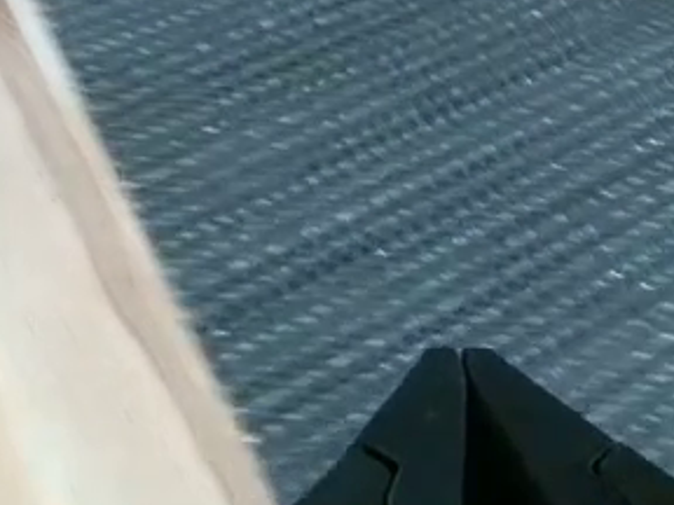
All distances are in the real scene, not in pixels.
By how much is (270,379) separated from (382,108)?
8.6 cm

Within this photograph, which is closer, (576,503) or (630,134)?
(576,503)

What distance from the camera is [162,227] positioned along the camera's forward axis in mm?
206

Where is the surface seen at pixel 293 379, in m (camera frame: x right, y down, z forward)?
(-0.010, 0.031, 0.188)

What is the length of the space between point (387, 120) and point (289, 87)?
3.1 cm

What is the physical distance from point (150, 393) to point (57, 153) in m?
0.07

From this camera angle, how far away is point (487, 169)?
0.21 metres

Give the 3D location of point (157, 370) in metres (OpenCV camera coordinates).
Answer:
(-0.043, 0.029, 0.190)

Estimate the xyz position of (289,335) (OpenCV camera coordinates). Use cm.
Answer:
(-1.1, 2.1, 19.3)

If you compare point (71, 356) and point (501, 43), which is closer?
point (71, 356)

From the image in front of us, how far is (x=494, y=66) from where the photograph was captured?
22.9 cm

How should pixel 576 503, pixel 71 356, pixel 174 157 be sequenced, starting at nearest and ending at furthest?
pixel 576 503 → pixel 71 356 → pixel 174 157

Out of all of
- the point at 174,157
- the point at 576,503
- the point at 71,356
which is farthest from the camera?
the point at 174,157

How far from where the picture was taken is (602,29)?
23.5 cm

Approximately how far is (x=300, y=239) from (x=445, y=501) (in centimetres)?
14.3

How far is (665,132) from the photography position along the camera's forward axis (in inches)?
8.62

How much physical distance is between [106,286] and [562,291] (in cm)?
11.7

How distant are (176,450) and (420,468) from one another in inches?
4.85

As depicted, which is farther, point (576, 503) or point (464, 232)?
point (464, 232)

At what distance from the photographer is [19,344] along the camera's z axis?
0.19 metres

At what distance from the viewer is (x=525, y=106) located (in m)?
0.22

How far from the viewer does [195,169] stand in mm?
214

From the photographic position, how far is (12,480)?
179 millimetres
